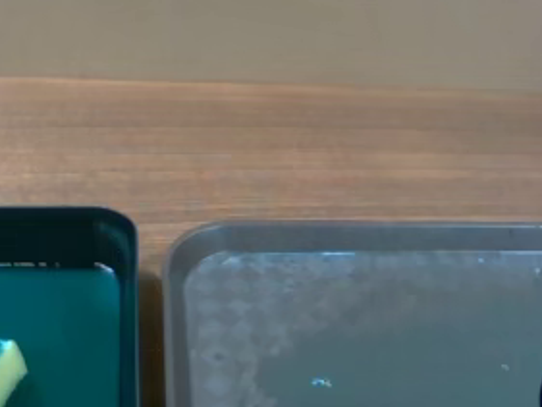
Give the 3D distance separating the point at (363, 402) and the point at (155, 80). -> Approximately 39.3 cm.
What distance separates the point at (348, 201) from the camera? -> Approximately 47.0 cm.
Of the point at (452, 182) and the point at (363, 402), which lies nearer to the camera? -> The point at (363, 402).
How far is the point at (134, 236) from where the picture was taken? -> Approximately 33.8 cm.
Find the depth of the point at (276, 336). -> Approximately 34.3 cm.
